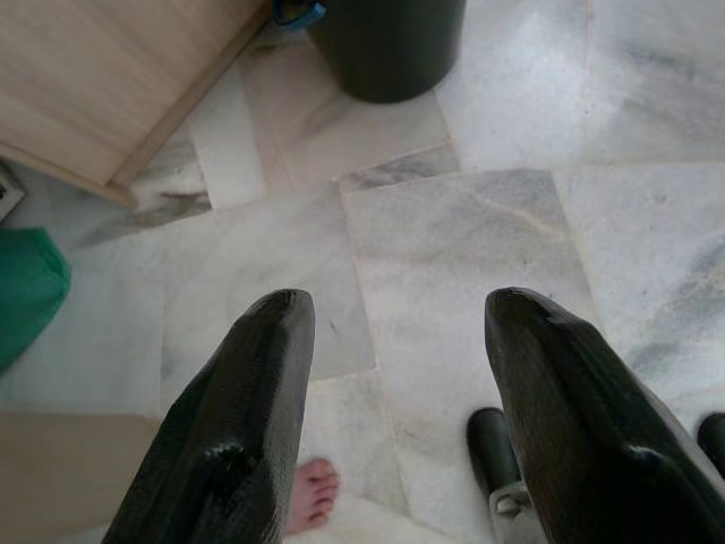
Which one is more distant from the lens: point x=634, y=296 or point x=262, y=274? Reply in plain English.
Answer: Out of point x=634, y=296 and point x=262, y=274, the one further from the camera is point x=262, y=274.
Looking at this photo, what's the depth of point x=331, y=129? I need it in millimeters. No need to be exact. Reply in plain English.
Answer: Point x=331, y=129 appears at a camera distance of 809 mm.
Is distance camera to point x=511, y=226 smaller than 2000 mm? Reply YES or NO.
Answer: YES
